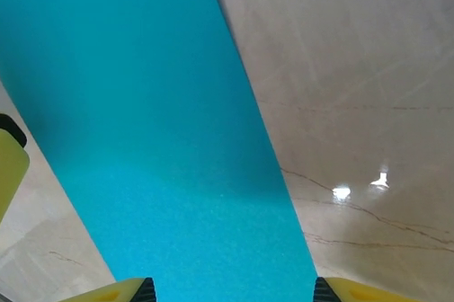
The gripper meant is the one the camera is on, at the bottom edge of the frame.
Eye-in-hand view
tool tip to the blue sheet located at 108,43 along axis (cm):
4.8
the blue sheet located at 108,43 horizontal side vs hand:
left
